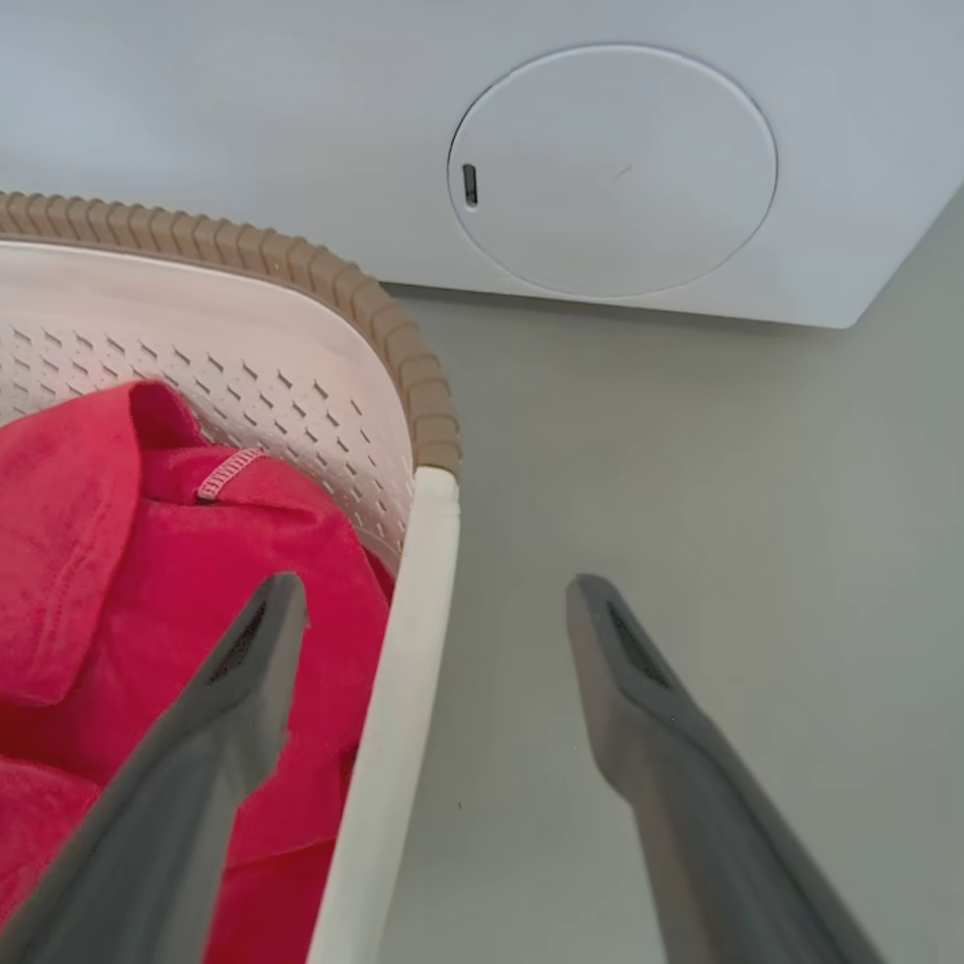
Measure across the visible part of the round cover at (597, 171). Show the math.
True size ≈ 11.1 cm
Opposite edges: (450, 185), (776, 156)
Apparent size = √((776 - 450)² + (185 - 156)²) = 327 px
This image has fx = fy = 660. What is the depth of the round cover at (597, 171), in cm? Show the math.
Distance from the camera = focal length · true size / apparent size = 660 · 11.1 / 327 = 22.4 cm
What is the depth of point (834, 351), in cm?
30.0
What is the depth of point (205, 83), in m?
0.220
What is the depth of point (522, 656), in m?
0.273
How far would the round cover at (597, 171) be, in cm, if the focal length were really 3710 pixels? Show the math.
Distance from the camera = focal length · true size / apparent size = 3710 · 11.1 / 327 = 125.9 cm
